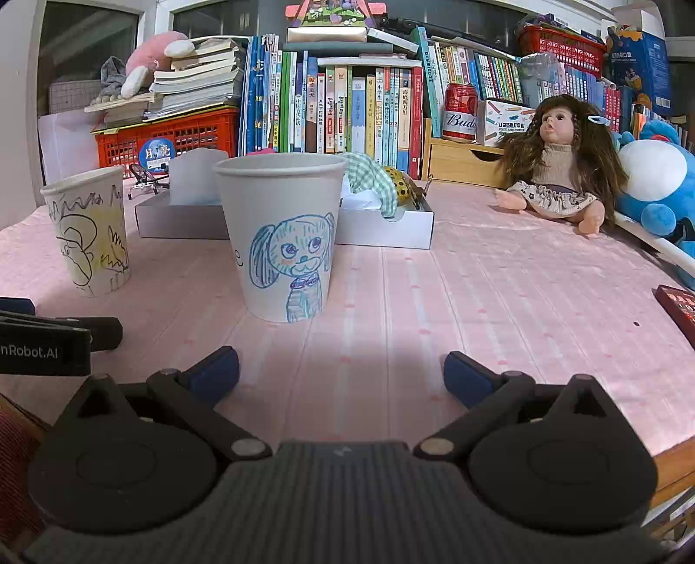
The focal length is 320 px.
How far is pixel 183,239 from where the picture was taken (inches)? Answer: Its depth is about 11.3 in.
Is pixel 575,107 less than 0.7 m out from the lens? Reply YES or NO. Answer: YES
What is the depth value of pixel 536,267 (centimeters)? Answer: About 26.5 cm.
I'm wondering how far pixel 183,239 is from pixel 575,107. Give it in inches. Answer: roughly 23.0 in
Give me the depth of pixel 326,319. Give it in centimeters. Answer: Depth: 18.8 cm.
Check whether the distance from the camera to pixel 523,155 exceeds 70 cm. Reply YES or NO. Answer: NO
